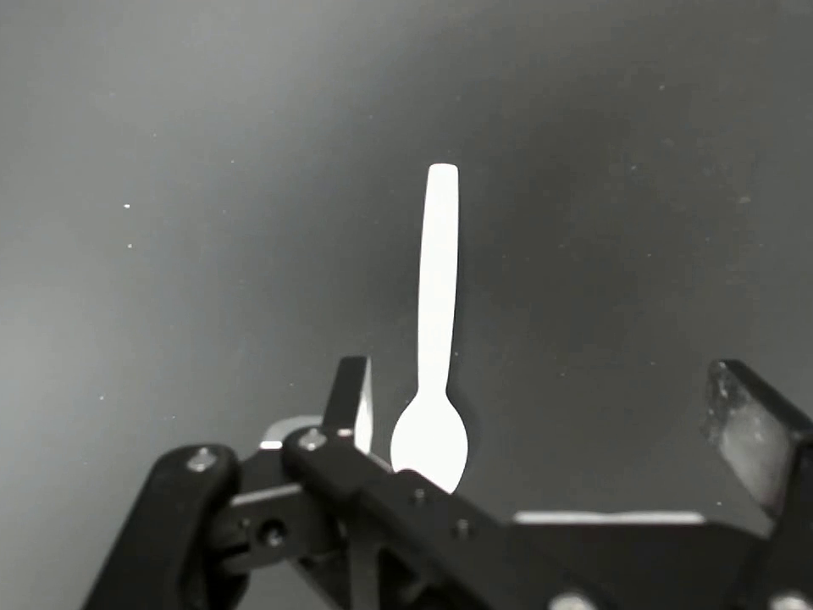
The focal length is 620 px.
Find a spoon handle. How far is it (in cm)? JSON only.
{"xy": [438, 282], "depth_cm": 24.0}
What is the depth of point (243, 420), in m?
0.27
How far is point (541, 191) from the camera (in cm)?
22.8
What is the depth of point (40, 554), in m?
0.29
